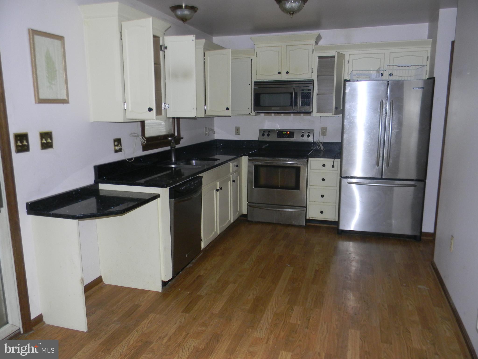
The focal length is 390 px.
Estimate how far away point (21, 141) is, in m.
2.477
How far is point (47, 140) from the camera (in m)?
2.669
